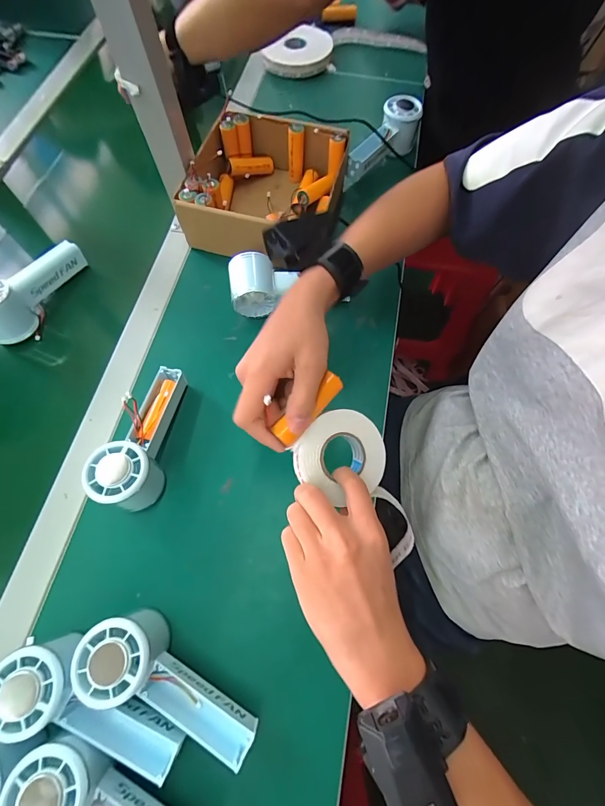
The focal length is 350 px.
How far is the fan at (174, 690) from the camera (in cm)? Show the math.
Opposite edges: (77, 644), (258, 725)
Real size ≈ 16.1 cm
Size in pixels = √((258 − 77)² + (725 − 644)²) = 198 px
Distance from the camera = focal length × real size ÷ size in pixels = 350 × 16.1 ÷ 198 = 28.5 cm
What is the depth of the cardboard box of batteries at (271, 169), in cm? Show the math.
Opposite edges: (175, 193), (343, 193)
Real size ≈ 23.3 cm
Size in pixels = 343 − 175 = 168 px
Distance from the camera = focal length × real size ÷ size in pixels = 350 × 23.3 ÷ 168 = 48.5 cm
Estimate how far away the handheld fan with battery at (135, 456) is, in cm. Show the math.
Opposite edges: (161, 366), (130, 512)
Real size ≈ 15.5 cm
Size in pixels = √((161 − 130)² + (512 − 366)²) = 149 px
Distance from the camera = focal length × real size ÷ size in pixels = 350 × 15.5 ÷ 149 = 36.4 cm
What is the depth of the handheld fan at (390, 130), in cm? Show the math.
Opposite edges: (412, 96), (346, 191)
Real size ≈ 17.8 cm
Size in pixels = √((412 − 346)² + (191 − 96)²) = 116 px
Distance from the camera = focal length × real size ÷ size in pixels = 350 × 17.8 ÷ 116 = 53.7 cm
